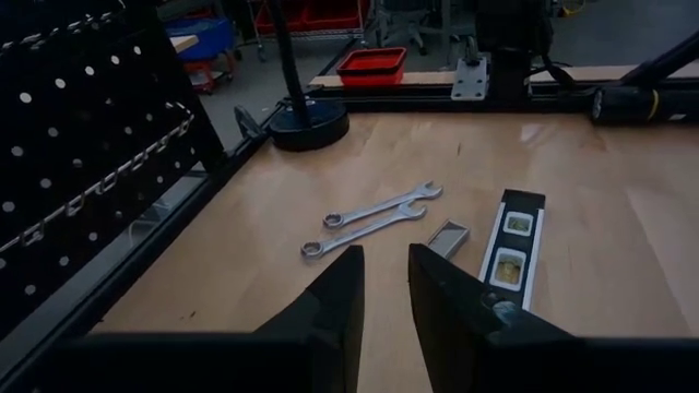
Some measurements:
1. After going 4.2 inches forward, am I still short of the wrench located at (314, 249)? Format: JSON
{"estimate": true}
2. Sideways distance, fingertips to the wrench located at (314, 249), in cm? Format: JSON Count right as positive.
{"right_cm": -5.0}
